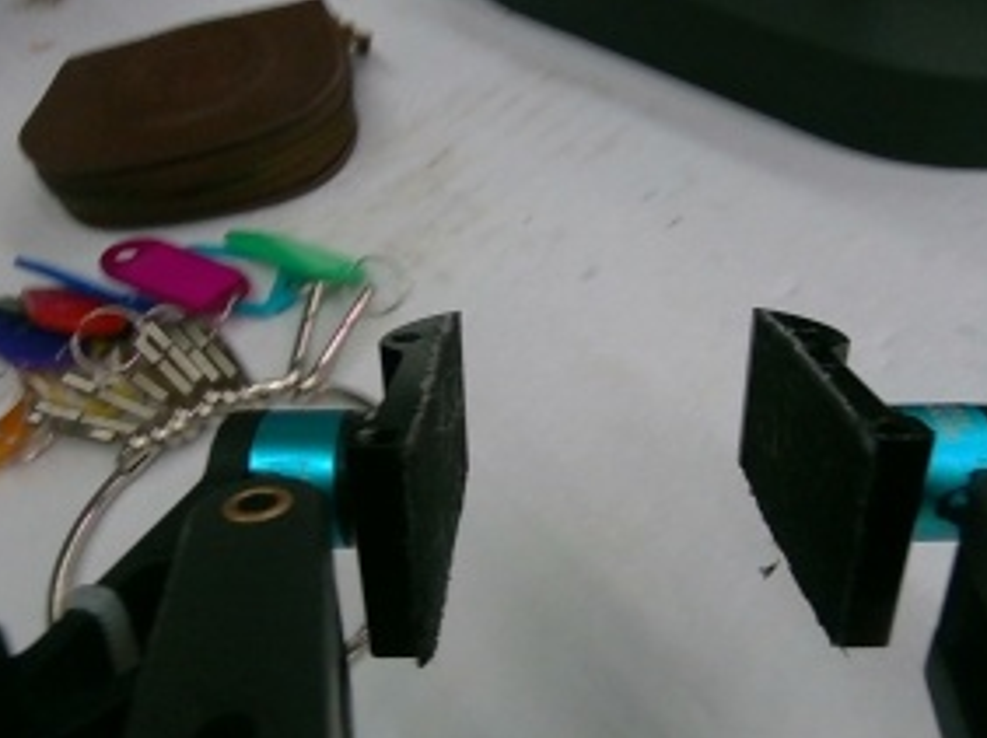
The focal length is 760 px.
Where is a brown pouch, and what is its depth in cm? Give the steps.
Position in the image: (194, 124)
Edge pixels: (33, 163), (352, 83)
Span in the image = sqrt((352 - 33)**2 + (163 - 83)**2) = 329 px
Real span ~ 10.3 cm
Depth = focal length * real span / span in the image = 760 * 10.3 / 329 = 23.8 cm
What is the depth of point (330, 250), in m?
0.236
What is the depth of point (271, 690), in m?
0.053
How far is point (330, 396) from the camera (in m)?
0.200
